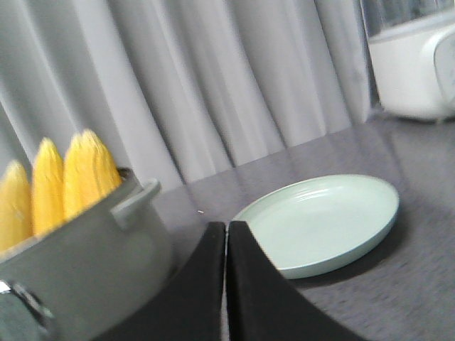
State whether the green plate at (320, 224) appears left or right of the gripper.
right
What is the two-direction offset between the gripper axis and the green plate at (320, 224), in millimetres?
112 millimetres right; 146 millimetres down
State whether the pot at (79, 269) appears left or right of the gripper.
left
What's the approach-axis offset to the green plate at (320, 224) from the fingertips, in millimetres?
252 millimetres
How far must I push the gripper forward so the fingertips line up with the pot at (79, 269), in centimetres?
16.9 centimetres
